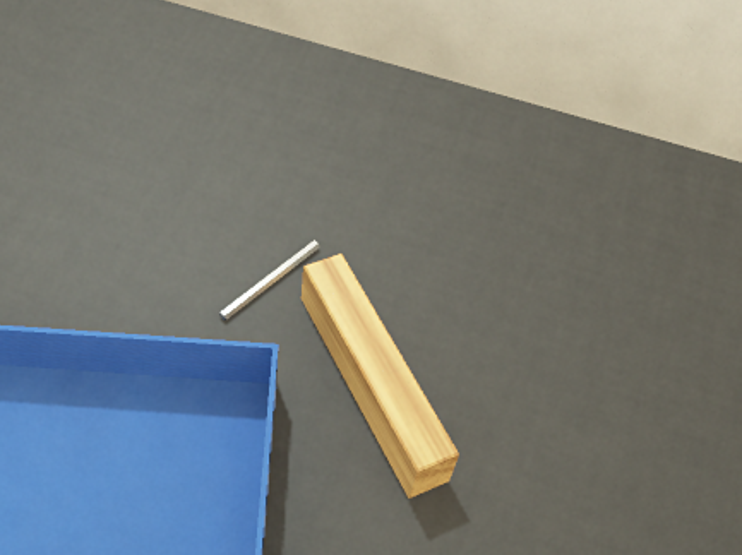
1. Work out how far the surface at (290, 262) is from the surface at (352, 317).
0.051 m
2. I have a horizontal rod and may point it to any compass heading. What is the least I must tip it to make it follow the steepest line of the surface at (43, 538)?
0 degrees
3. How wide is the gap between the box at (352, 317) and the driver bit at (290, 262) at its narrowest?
0.013 m
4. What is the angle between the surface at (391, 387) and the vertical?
90 degrees
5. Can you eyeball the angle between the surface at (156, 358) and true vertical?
0 degrees
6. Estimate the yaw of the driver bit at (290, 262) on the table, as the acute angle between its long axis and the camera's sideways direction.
47 degrees
